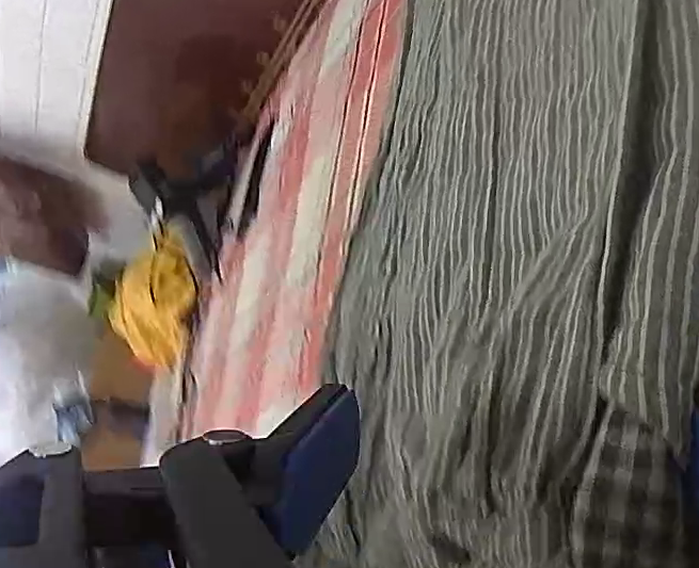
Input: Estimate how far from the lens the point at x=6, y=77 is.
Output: Close to 1.17 metres.
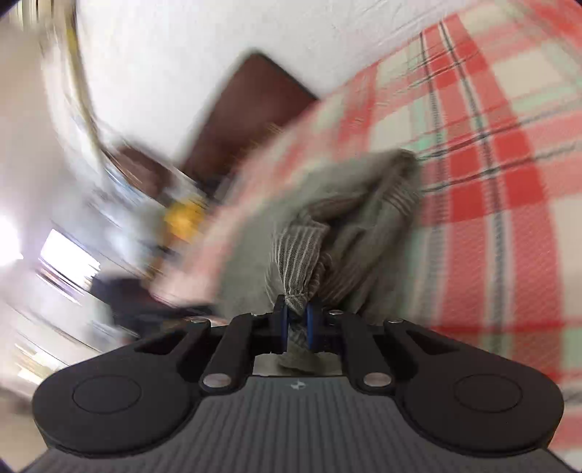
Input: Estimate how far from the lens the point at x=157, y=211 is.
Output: Close to 1.61 metres.
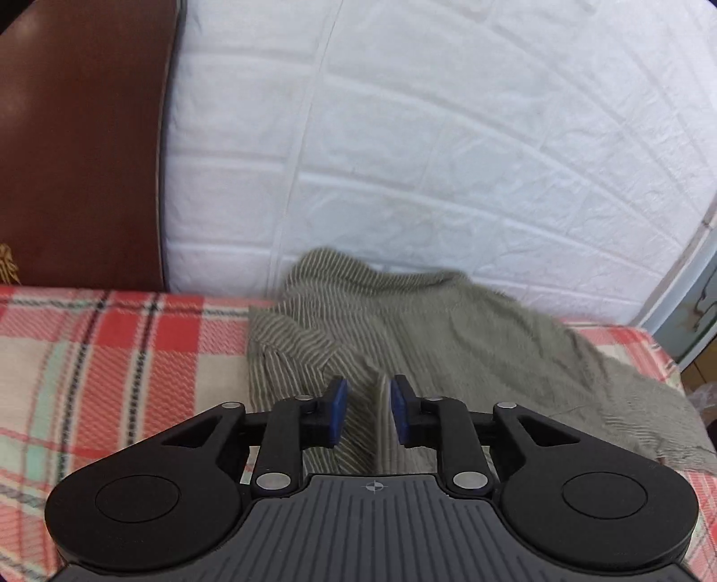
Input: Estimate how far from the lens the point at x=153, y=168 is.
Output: Close to 0.18 metres.
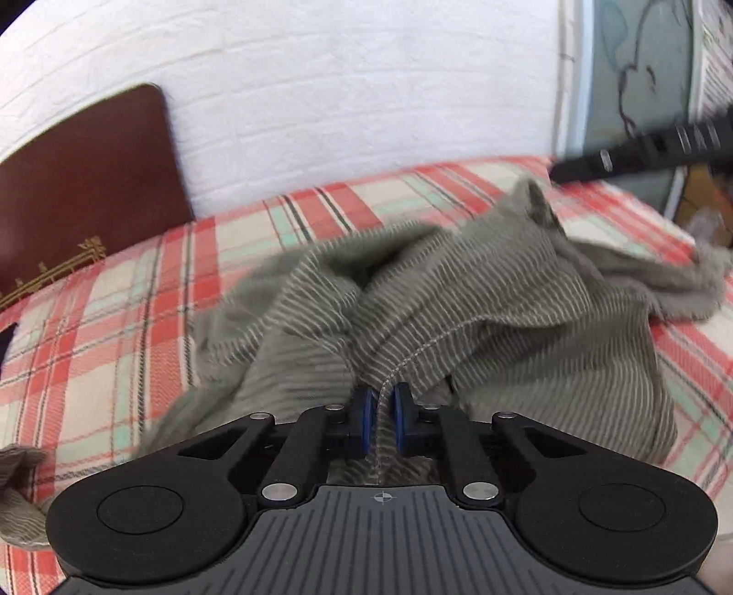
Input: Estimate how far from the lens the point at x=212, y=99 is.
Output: Close to 0.39 metres.
